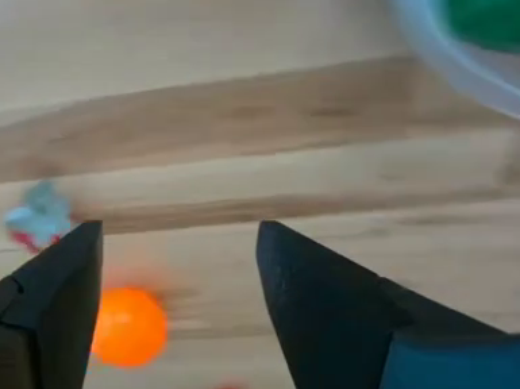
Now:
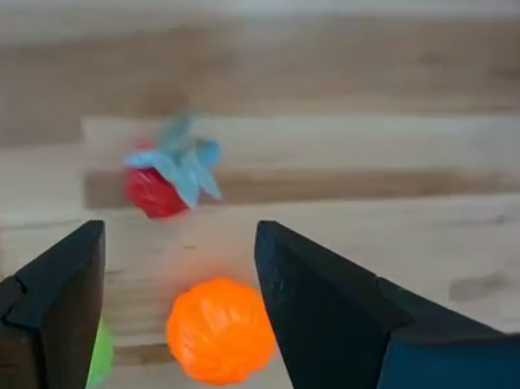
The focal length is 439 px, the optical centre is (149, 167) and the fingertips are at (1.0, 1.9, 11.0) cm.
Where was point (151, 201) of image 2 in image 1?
[22, 243]
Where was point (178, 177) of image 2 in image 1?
[40, 225]
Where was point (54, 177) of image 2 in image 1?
out of view
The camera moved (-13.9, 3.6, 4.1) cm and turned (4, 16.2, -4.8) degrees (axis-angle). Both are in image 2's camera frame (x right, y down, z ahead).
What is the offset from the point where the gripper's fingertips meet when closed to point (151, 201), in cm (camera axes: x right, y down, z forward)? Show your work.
In image 1: (22, 243)
Lens distortion: small
Without the rotation = (22, 243) rotated by (-4, -16.2, 4.8) degrees = (-141, 270)
Disparity in x = -141 - 151 = -292 px
Pixels from centre = -141 - 149 = -290 px
Depth = (focal length * move right - pixels from centre * move ahead) / disparity = (439 * (-13.9) - (-290) * 4.1) / (-292) = (-6102.1 - (-1189)) / (-292) = -4913.1 / (-292) = 16.8 cm
Right of the camera = (x - centre x) * depth / focal length = (151 - 149) * 16.8 / 439 = 0.1 cm
Down from the camera = (y - centre y) * depth / focal length = (201 - 167) * 16.8 / 439 = 1.3 cm
From the fingertips = (right, down, depth) - fingertips = (0.1, 1.3, 16.8) - (1.0, 1.9, 11.0) = (-0.9, -0.6, 5.8) cm
Is that point where the fingertips would close? no
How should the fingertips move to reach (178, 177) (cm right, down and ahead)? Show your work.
In image 1: (40, 225)
Lens distortion: small
Without the rotation = (40, 225) rotated by (-4, -16.2, 4.8) degrees = (-115, 250)
Disparity in x = -115 - 178 = -293 px
Pixels from centre = -115 - 149 = -264 px
Depth = (focal length * move right - pixels from centre * move ahead) / disparity = (439 * (-13.9) - (-264) * 4.1) / (-293) = (-6102.1 - (-1082.4)) / (-293) = -5019.7 / (-293) = 17.1 cm
Right of the camera = (x - centre x) * depth / focal length = (178 - 149) * 17.1 / 439 = 1.1 cm
Down from the camera = (y - centre y) * depth / focal length = (177 - 167) * 17.1 / 439 = 0.4 cm
From the fingertips = (right, down, depth) - fingertips = (1.1, 0.4, 17.1) - (1.0, 1.9, 11.0) = (0.1, -1.5, 6.1) cm
Is that point where the fingertips would close? no
